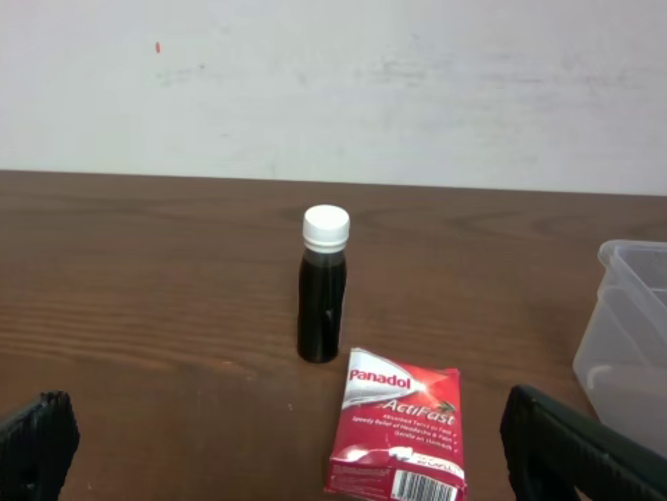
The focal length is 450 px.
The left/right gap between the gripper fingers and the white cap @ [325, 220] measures 3.0 centimeters right.
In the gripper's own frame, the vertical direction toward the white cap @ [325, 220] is down.
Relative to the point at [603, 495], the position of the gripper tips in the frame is higher.
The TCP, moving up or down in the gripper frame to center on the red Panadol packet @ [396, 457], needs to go 12.5 centimeters down.
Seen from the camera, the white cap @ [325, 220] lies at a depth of 28.7 centimeters.
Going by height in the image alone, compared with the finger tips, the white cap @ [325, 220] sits higher.
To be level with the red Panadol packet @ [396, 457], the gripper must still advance 9.1 centimeters.
